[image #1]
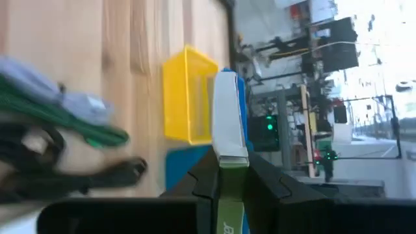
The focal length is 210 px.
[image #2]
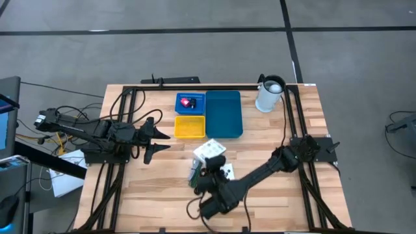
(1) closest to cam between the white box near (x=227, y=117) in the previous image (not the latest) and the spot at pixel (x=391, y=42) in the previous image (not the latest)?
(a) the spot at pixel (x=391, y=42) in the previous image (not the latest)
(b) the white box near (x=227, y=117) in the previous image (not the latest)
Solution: b
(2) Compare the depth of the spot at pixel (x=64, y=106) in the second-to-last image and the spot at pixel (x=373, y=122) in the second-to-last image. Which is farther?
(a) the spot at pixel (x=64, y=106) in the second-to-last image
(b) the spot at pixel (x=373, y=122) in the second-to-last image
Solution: b
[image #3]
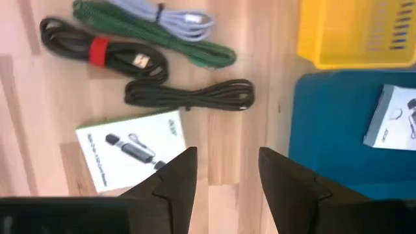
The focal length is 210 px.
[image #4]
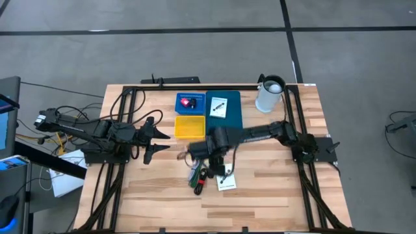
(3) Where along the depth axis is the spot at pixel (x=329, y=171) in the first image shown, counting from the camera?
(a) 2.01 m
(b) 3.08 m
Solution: b
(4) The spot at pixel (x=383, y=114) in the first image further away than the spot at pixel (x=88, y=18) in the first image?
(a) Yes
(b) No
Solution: a
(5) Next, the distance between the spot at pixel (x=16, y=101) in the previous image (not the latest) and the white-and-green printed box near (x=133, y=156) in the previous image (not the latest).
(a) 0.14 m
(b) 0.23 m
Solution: a
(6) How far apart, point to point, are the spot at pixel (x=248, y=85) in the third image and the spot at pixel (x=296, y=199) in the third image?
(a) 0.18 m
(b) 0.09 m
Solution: a
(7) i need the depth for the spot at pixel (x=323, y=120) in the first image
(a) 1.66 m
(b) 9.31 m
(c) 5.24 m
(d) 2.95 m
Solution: d
